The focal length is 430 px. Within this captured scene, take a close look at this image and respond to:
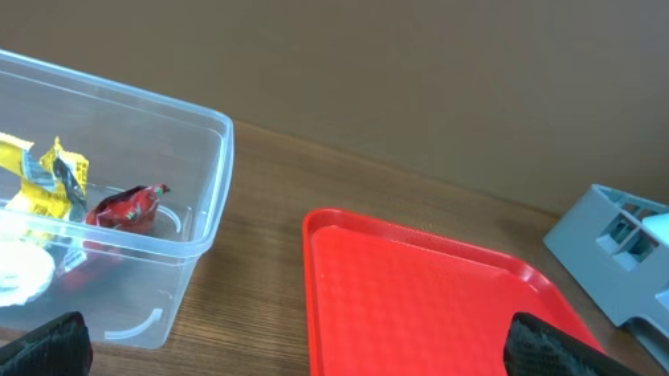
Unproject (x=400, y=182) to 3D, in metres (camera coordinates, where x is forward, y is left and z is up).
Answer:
(0.632, -0.094, 0.009)

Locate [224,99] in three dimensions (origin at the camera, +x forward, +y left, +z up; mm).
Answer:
(585, 153, 122)

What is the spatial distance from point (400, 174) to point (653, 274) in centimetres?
31.9

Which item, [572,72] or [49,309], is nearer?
[49,309]

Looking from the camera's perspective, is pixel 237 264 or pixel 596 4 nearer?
pixel 237 264

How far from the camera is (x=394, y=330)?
367 millimetres

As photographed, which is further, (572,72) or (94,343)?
(572,72)

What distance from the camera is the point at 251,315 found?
0.323 m

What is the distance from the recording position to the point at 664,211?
61.9 centimetres

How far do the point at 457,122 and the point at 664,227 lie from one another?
273 millimetres

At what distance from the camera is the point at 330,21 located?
0.548m

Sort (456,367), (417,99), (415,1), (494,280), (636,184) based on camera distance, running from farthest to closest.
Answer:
(636,184)
(417,99)
(415,1)
(494,280)
(456,367)

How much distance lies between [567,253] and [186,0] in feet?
1.945

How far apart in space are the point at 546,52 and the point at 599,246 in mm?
267

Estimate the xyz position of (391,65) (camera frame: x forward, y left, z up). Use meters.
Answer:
(0.589, -0.076, 0.167)

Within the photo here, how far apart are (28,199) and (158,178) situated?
0.362 ft

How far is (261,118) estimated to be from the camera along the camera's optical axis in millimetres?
606

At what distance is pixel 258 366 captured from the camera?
0.290 m

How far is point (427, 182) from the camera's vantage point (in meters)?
0.668

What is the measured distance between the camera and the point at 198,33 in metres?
0.534

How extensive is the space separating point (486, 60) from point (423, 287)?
344 millimetres

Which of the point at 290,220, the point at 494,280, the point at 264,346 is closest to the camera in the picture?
the point at 264,346

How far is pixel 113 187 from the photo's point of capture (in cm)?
37.5
